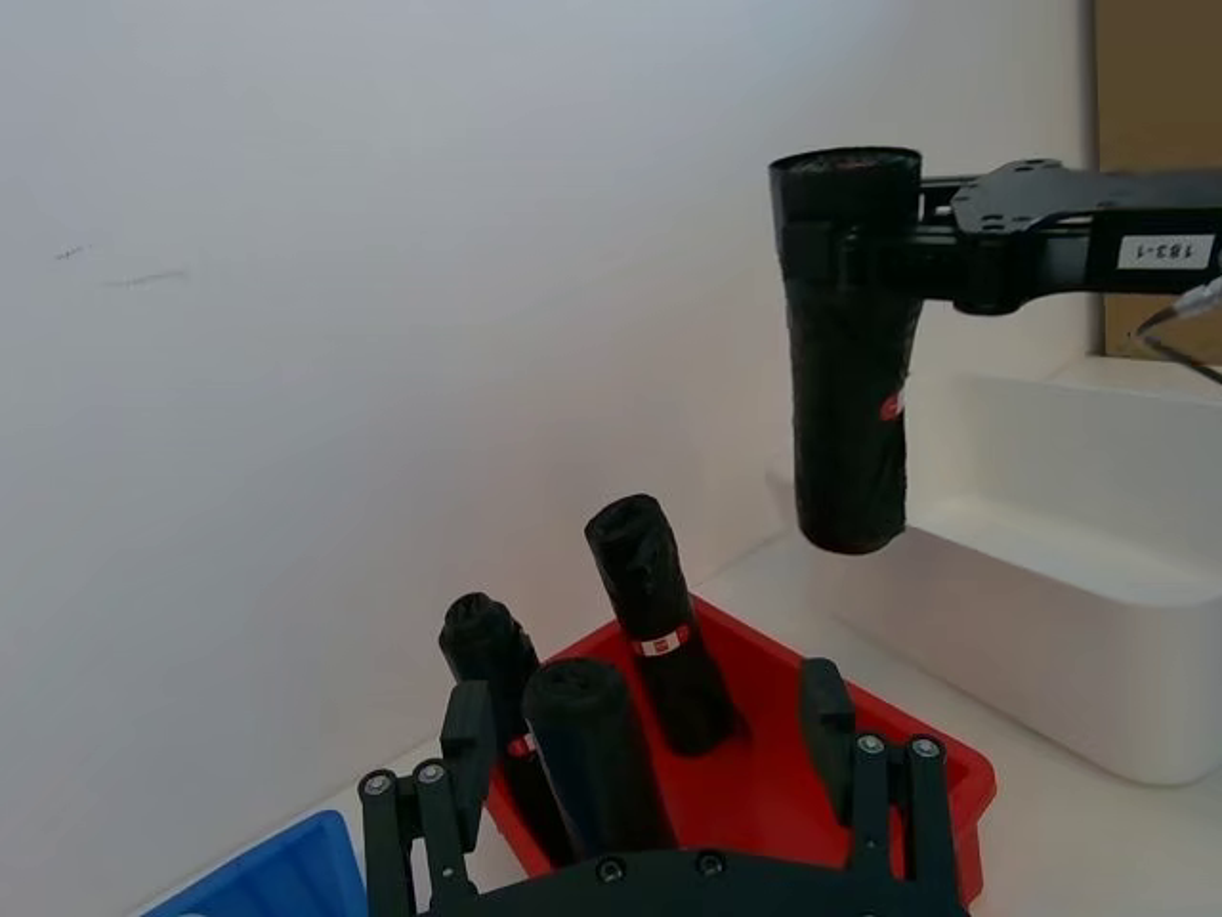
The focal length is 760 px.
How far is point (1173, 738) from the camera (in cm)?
33.0
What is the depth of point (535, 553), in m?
0.558
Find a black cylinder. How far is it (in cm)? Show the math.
Location: (579, 707)
Edge pixels: (549, 775), (645, 743)
Apparent size = sqrt((645 - 549)^2 + (775 - 743)^2) = 101 px
Real size: about 3.8 cm
Depth = focal length * real size / apparent size = 760 * 3.8 / 101 = 28.6 cm
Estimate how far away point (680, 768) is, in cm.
44.7
